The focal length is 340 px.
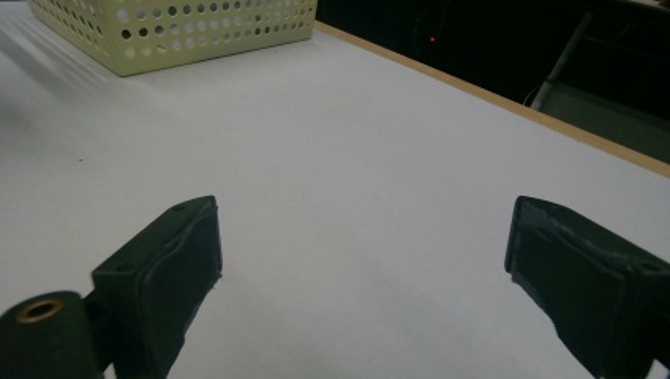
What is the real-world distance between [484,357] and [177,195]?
19.3 cm

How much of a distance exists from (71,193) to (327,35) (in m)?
0.42

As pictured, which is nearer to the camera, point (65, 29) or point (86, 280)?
point (86, 280)

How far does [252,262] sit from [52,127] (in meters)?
0.19

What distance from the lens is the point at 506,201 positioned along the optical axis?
263mm

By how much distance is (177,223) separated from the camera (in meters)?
0.08

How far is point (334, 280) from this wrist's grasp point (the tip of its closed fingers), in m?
0.08

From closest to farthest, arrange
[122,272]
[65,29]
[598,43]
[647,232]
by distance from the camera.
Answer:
[122,272], [647,232], [65,29], [598,43]

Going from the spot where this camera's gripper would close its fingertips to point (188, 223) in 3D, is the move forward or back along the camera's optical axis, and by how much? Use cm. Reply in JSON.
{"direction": "back", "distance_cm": 3.2}

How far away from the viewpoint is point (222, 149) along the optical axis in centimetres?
25.7

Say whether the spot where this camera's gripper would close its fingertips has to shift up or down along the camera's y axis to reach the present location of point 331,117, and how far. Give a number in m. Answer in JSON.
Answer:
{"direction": "up", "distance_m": 0.073}

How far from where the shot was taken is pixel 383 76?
0.42 m

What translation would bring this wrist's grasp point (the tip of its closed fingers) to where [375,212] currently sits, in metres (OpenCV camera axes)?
(0.018, 0.009, 0.117)

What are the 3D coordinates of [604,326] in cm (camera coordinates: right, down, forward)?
(5.2, 2.6, 6.5)

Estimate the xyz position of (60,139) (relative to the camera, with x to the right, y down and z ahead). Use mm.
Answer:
(-189, -34, 236)

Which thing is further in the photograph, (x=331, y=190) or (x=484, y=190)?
(x=484, y=190)

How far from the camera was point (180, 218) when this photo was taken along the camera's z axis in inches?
3.23

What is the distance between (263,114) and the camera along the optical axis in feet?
1.00

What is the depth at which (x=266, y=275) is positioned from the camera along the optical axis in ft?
0.59

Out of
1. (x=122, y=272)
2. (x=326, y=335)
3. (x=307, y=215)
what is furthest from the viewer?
(x=307, y=215)

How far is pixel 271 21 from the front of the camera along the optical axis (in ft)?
1.36

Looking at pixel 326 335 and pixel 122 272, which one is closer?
pixel 122 272

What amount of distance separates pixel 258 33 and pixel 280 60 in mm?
43

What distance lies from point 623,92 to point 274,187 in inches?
69.58

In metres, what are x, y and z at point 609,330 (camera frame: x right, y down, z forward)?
(0.052, 0.027, 0.064)

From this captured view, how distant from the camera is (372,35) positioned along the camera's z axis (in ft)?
5.69

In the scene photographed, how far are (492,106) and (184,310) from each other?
1.364 ft
